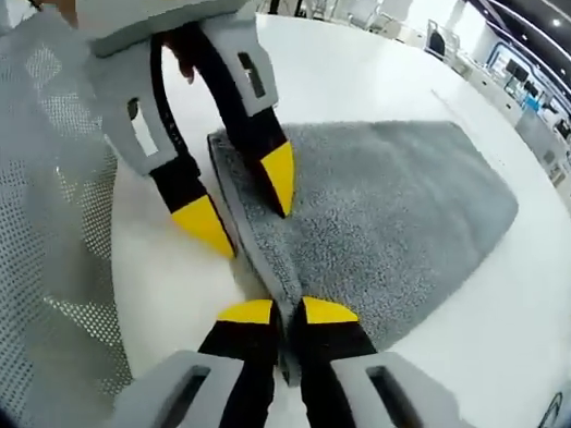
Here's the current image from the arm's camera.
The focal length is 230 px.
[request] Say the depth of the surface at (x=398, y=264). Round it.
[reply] 14 cm, roughly.
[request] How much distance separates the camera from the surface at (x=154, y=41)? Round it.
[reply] I'd estimate 7 cm.
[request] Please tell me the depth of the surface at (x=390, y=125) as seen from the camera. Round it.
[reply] It's roughly 22 cm from the lens.
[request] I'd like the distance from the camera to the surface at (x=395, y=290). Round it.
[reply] Its depth is about 13 cm.
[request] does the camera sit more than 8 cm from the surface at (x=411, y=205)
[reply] Yes.
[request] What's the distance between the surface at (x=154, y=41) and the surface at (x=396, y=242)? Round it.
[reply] I'd say 19 cm.
